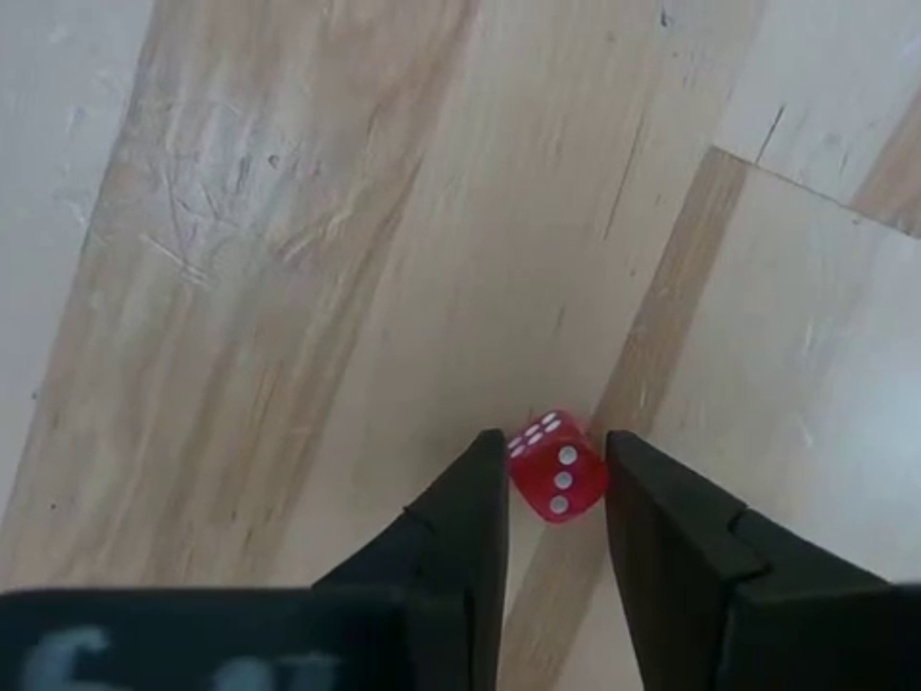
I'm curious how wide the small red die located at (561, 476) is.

1.4 cm

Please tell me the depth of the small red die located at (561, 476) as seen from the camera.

10.4 cm

